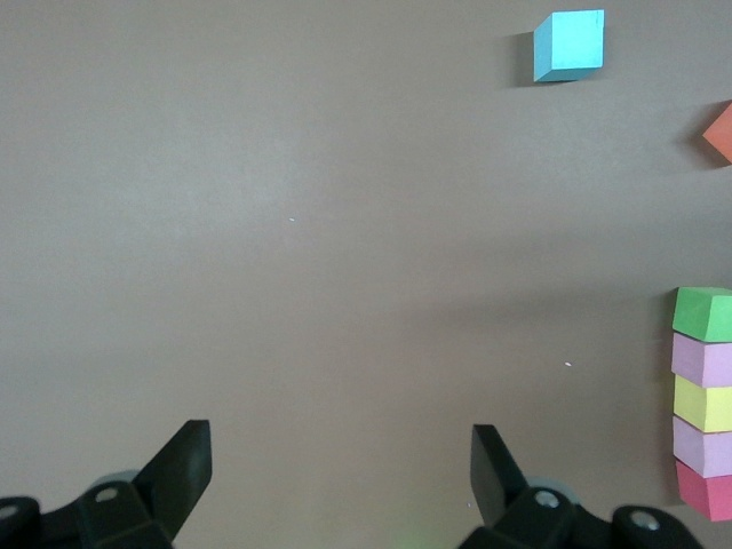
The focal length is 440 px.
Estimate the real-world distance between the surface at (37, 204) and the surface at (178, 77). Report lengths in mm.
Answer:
I get 257 mm.
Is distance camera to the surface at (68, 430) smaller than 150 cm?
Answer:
yes
